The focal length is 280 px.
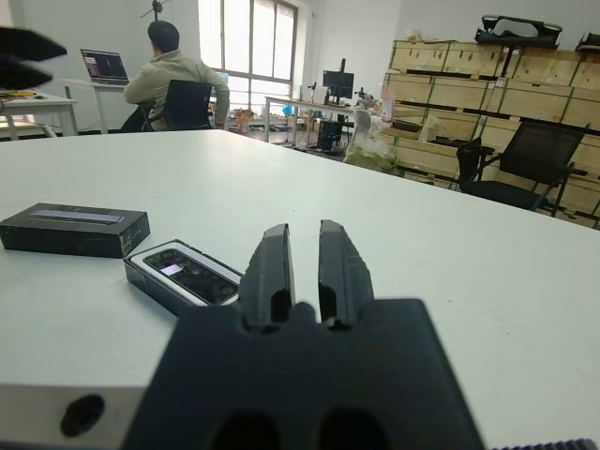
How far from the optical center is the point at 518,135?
6.863ft

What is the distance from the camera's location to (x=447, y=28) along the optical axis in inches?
100.28

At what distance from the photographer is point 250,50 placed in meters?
4.06

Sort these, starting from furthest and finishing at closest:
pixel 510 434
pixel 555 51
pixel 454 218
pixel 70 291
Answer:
1. pixel 555 51
2. pixel 454 218
3. pixel 70 291
4. pixel 510 434

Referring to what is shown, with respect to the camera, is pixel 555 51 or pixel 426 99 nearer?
pixel 555 51

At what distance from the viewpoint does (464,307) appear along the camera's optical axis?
25.7 centimetres

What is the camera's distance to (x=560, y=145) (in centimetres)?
192.4

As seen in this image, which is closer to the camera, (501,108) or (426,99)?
(501,108)

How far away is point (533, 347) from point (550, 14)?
3.11 metres

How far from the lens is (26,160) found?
46.8 centimetres

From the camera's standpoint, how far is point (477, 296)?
27.3 cm

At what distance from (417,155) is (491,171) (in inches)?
25.09

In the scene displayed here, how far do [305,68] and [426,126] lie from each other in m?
2.69

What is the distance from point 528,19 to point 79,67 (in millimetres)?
4003

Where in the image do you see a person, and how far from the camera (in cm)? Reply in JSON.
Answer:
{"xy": [169, 68], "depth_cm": 176.9}

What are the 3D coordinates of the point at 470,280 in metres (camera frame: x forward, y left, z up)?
(0.297, -0.172, -0.043)

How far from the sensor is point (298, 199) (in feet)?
1.49

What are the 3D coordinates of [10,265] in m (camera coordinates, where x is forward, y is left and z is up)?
(0.232, 0.258, -0.022)
